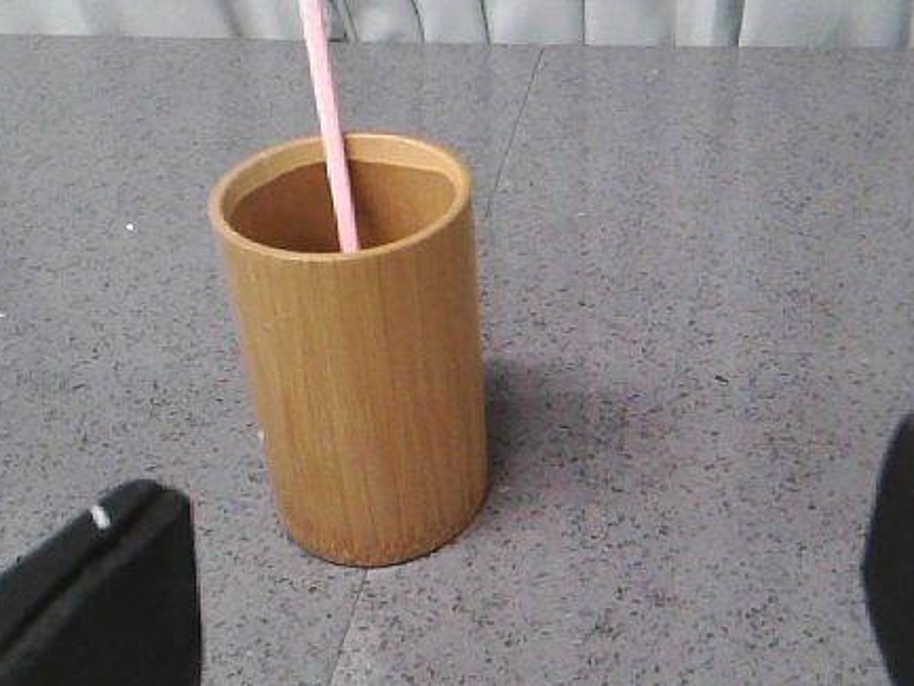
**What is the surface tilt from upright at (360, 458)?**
0°

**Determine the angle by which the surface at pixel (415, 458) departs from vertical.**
0°

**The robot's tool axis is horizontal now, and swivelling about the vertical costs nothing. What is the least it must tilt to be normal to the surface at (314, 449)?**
0°

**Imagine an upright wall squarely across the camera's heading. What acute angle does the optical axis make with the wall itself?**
52°

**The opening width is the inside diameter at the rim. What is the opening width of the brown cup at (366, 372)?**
7.5cm

